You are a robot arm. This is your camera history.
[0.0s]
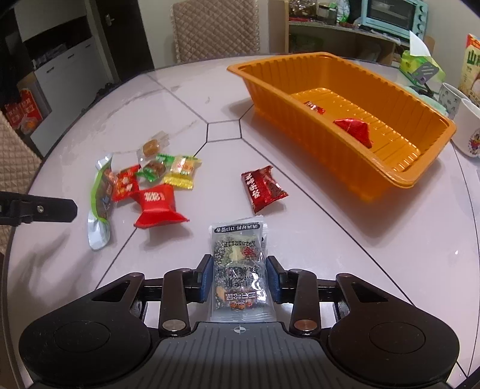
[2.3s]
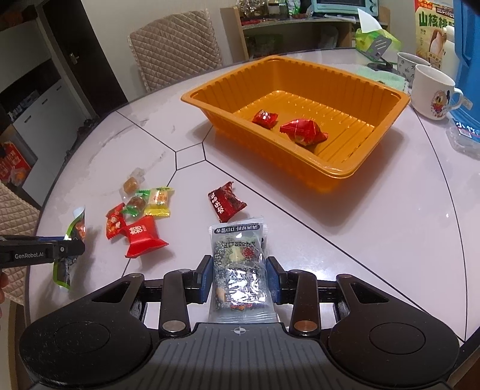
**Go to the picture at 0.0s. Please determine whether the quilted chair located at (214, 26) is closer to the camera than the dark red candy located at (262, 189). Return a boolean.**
False

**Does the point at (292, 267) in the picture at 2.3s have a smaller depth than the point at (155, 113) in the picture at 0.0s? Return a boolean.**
True

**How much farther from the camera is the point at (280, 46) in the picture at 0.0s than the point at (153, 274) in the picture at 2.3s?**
25.6 inches

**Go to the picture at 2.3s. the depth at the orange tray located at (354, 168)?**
6.4 inches

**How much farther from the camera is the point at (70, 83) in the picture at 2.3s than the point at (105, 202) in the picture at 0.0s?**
68.7 inches

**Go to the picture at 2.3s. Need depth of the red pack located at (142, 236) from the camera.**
8.5 inches

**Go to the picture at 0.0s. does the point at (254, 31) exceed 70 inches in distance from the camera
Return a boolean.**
False

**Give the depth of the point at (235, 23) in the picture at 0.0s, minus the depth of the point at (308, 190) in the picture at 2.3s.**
22.8 inches

